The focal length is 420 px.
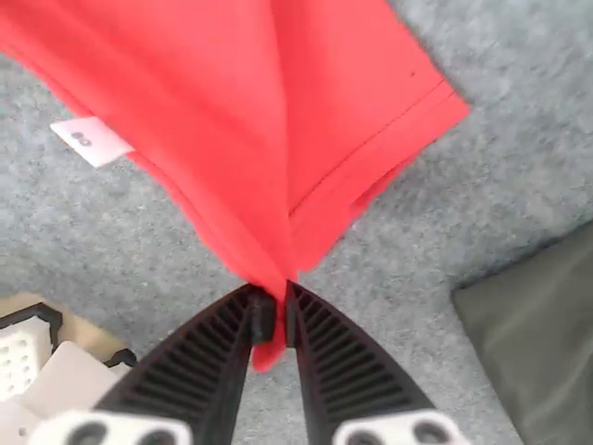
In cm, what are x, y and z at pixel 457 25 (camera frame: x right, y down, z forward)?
(7.0, -9.2, 19.5)

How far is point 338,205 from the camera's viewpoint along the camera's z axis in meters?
0.200

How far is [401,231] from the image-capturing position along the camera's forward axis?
23.1cm

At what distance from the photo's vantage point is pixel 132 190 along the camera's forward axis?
8.45 inches

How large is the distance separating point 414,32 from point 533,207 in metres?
0.114

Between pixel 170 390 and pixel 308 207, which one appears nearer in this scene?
pixel 170 390

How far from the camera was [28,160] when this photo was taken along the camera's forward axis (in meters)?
0.207

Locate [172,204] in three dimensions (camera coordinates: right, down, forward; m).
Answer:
(-0.069, -0.010, 0.218)

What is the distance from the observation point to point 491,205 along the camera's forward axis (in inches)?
8.96

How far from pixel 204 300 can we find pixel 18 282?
0.330 ft

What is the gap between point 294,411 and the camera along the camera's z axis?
0.272 metres

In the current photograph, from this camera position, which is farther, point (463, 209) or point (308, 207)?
point (463, 209)

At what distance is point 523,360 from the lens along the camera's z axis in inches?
9.45

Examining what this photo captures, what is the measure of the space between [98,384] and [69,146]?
0.120 m

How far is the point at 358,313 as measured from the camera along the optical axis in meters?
0.248

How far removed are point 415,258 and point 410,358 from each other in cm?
7.0

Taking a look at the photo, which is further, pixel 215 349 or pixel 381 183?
pixel 381 183
